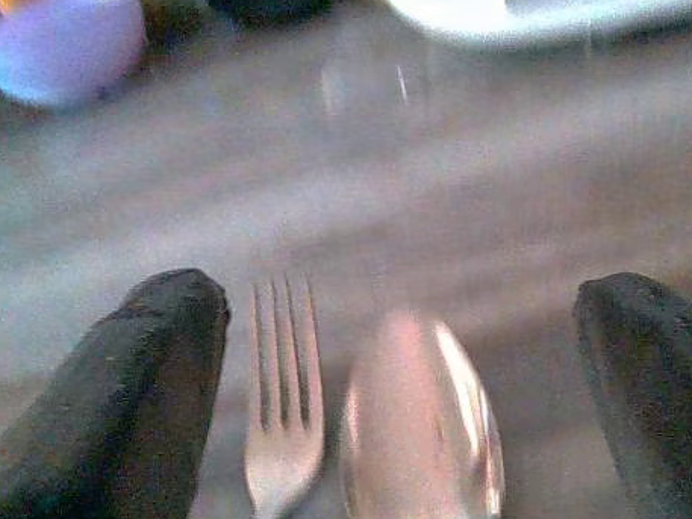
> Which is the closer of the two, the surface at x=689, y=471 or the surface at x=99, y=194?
surface at x=689, y=471
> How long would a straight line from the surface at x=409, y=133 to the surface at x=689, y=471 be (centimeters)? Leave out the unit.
24.8
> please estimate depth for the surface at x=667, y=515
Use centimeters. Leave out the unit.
7.2
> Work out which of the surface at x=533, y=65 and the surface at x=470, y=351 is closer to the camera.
surface at x=470, y=351
